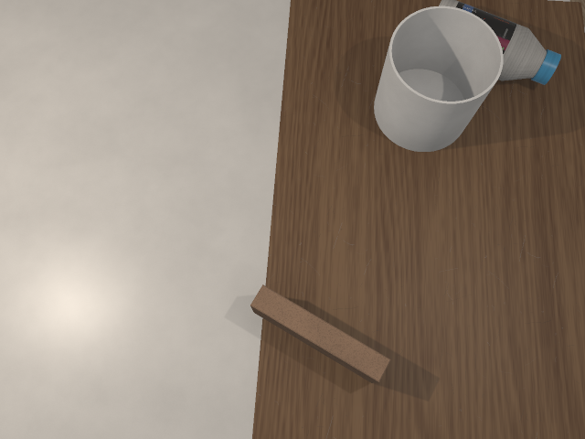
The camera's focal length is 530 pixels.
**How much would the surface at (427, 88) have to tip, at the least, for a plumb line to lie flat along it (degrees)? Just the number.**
90

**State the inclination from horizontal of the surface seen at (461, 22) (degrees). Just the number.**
90

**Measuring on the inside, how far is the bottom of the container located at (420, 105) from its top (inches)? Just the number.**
3

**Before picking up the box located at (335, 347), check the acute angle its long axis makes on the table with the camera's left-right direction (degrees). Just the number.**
30

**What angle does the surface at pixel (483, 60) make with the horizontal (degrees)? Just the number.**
90

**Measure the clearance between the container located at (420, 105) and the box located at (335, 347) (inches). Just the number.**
7

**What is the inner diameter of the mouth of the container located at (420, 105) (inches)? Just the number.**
3

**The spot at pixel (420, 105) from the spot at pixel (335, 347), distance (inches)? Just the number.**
8

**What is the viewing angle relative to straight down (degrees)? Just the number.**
18

